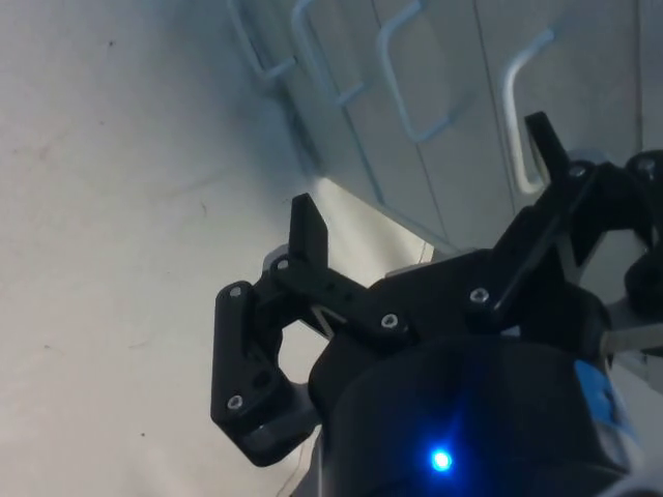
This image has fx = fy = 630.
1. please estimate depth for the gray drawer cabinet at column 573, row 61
roughly 23.4cm
